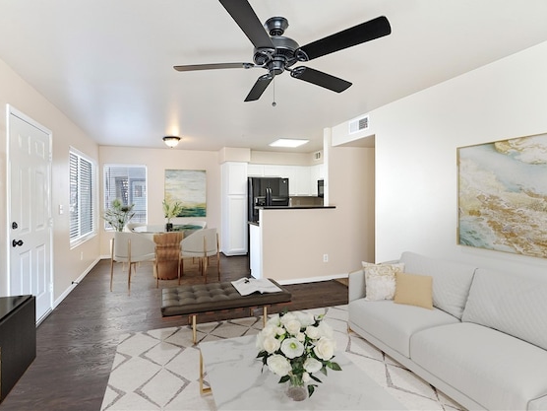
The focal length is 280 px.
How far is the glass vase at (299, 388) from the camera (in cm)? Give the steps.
Edges: (297, 375), (297, 401)
Actual size ≈ 13.4 cm
Apparent size = 401 - 375 = 26 px
Distance = focal length · actual size / apparent size = 280 · 13.4 / 26 = 144.3 cm
